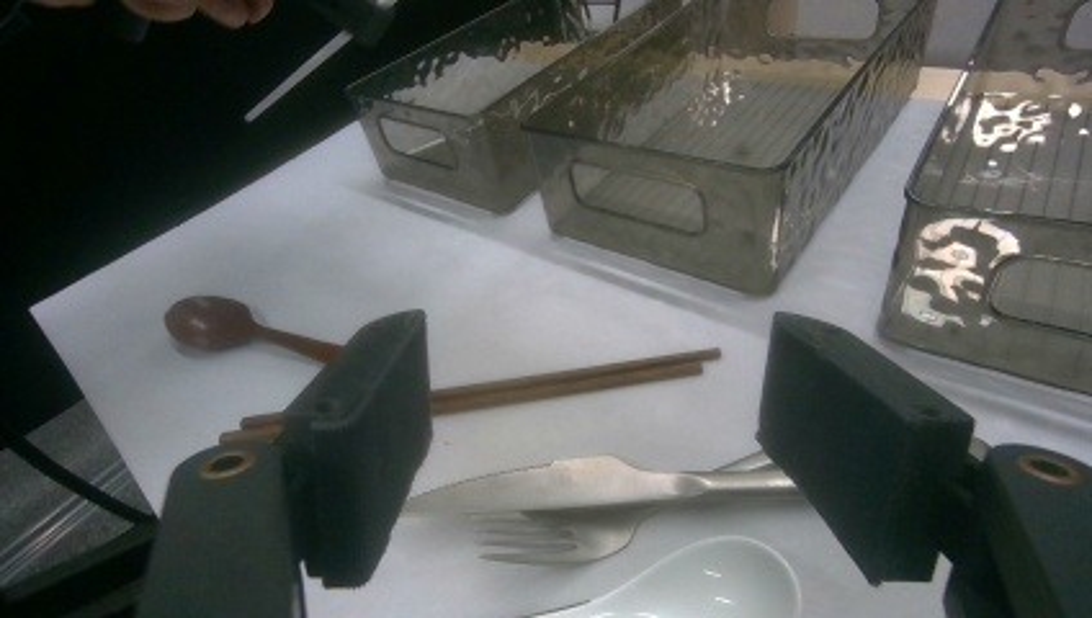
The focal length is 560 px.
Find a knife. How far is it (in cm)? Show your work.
Position in the image: (585, 482)
Edges: (596, 456), (599, 505)
Span in pixels = √((599 - 596)² + (505 - 456)²) = 49 px
Real span ≈ 1.9 cm
Depth = focal length · real span / span in pixels = 560 · 1.9 / 49 = 21.7 cm
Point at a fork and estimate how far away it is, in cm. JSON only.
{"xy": [567, 534], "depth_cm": 21.6}
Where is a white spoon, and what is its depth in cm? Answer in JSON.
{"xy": [724, 578], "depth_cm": 18.5}
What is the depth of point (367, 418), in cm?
7.0
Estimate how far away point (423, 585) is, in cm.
21.8
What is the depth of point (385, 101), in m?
0.398
